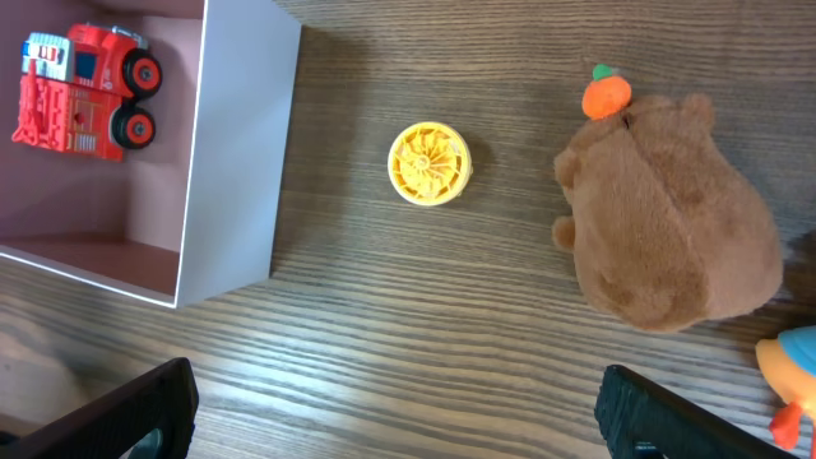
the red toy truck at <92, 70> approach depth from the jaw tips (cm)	23.3
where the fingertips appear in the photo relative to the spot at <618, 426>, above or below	above
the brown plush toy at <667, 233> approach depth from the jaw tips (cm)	7.5
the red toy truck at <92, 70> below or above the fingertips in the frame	above
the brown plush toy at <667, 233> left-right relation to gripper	right
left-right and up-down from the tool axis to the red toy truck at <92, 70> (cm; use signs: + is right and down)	-22.0, -5.2
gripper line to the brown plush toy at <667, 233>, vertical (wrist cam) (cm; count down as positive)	-0.2
